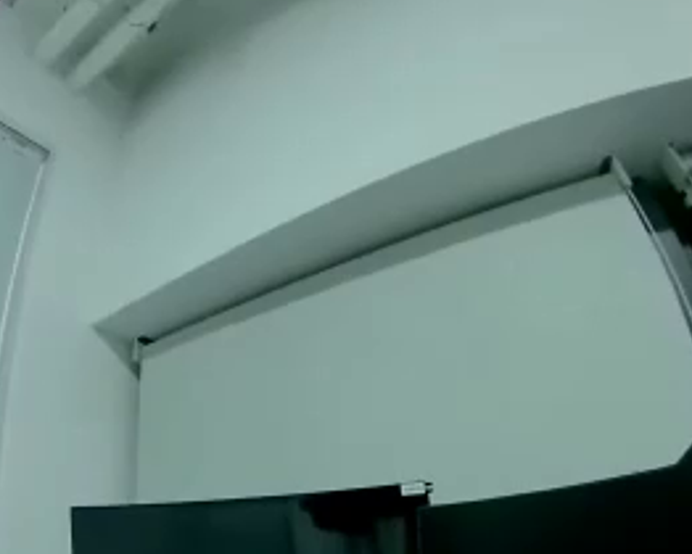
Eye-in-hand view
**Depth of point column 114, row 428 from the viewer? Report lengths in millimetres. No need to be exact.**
917

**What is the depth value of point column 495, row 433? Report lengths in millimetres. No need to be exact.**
653

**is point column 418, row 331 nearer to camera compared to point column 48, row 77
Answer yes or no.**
Yes.

